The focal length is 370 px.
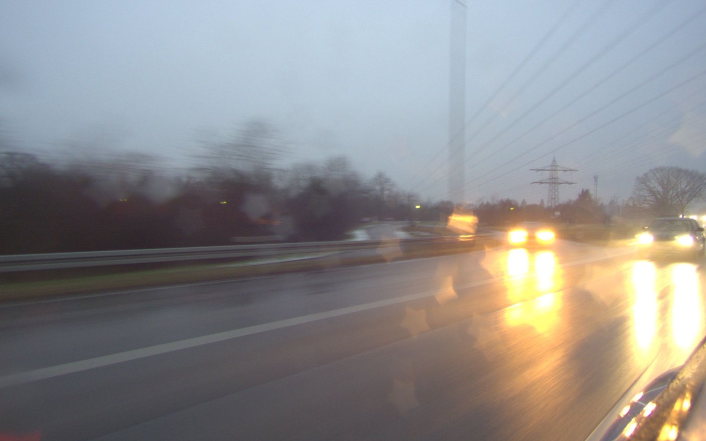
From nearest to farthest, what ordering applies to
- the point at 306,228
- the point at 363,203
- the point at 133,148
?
the point at 133,148 < the point at 306,228 < the point at 363,203

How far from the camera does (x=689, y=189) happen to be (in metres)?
14.6

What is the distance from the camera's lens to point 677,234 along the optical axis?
14896 mm

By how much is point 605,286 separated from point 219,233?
16.1 meters

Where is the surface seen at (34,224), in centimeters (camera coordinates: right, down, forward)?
(-1214, 12, 1390)

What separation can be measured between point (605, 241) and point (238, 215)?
74.9 ft

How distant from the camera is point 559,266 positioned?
1194cm

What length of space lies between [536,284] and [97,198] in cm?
1782

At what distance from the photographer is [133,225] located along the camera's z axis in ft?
53.2

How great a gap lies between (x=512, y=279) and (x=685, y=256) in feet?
34.8

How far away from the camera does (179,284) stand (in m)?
8.50

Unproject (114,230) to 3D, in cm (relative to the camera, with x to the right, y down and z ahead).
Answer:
(-1002, 40, 1534)

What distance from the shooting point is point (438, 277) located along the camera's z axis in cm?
934

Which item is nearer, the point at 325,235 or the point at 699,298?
the point at 699,298

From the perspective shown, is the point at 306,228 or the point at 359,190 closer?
the point at 306,228

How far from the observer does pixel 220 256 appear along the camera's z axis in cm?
982

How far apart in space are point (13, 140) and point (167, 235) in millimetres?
8841

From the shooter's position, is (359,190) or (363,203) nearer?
(359,190)

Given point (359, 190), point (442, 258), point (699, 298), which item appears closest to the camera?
point (699, 298)

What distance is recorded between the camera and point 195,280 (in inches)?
342

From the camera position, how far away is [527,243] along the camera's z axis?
2117cm

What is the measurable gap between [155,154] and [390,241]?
41.2ft

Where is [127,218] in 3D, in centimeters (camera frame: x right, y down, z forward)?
(-991, -9, 1610)
